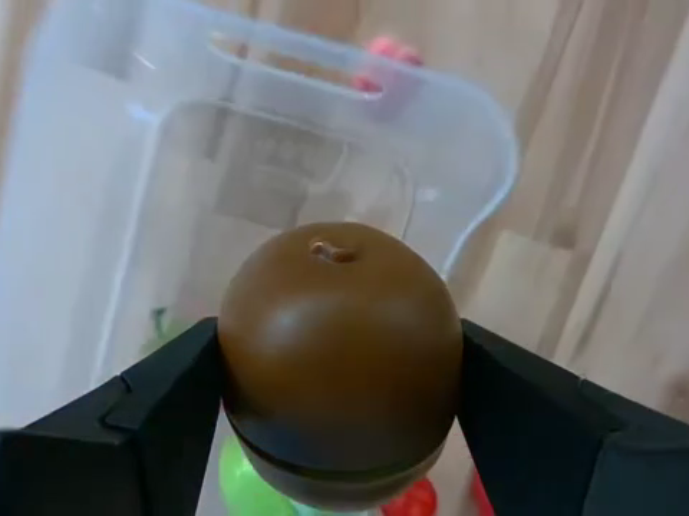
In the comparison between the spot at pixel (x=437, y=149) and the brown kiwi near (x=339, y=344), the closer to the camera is the brown kiwi near (x=339, y=344).
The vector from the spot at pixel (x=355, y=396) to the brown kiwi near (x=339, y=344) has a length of 1 centimetre.
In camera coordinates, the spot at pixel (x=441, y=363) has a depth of 9 centimetres.
